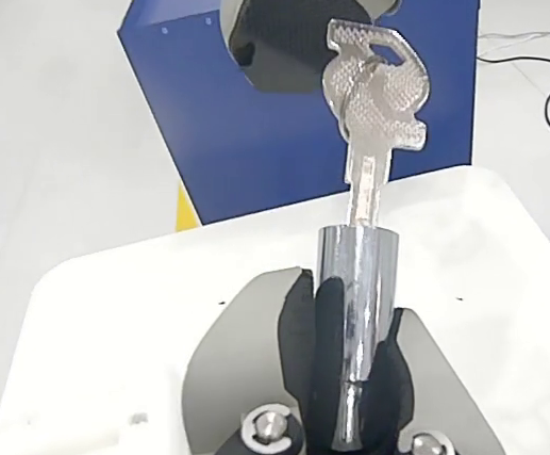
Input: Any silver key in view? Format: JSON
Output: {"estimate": true}
